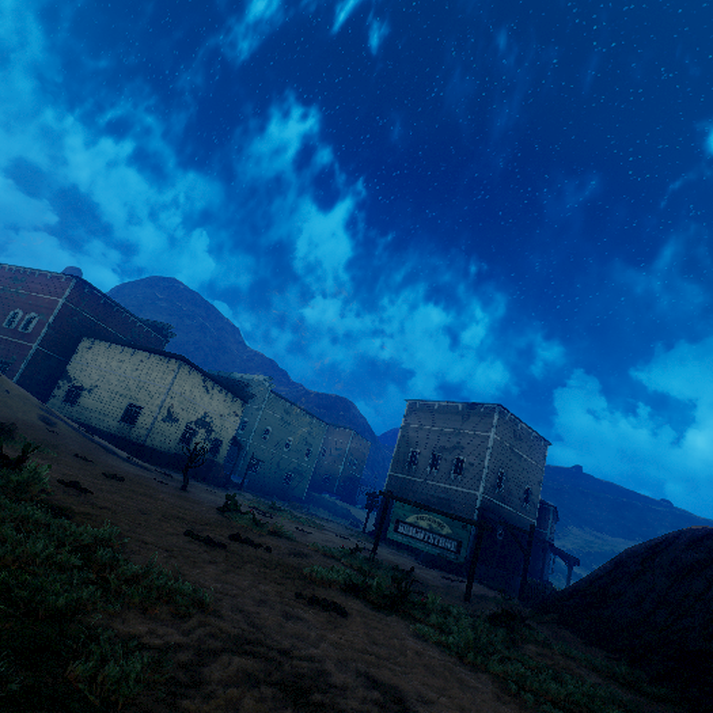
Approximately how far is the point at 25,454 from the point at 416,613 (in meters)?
7.19

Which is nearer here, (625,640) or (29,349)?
(625,640)

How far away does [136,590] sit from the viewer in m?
3.70

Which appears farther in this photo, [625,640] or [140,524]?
[625,640]

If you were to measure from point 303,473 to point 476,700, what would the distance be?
5401 centimetres

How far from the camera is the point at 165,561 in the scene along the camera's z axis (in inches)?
205

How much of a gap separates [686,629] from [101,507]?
11.4 meters

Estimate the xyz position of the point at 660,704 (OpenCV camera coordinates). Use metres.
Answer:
(4.65, 5.36, 7.18)

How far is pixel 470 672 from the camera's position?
534cm

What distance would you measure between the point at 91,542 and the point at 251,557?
3.28 meters

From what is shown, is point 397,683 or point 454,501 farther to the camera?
point 454,501

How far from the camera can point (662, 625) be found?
33.1 feet

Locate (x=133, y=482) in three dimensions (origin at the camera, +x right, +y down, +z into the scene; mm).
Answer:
(-6571, 3737, 12420)

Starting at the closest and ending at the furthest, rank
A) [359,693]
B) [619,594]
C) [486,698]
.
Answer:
1. [359,693]
2. [486,698]
3. [619,594]

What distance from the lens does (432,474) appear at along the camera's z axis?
105 feet

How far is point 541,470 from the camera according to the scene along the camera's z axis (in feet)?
114

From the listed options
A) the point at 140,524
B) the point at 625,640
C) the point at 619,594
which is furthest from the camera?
the point at 619,594

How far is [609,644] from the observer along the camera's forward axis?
1072cm

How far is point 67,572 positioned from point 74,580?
0.37 metres

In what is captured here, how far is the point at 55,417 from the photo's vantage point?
18.2 metres

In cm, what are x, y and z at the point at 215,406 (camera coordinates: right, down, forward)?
(-1143, 410, 3433)

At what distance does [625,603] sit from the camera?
11829mm

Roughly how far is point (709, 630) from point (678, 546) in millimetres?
3385
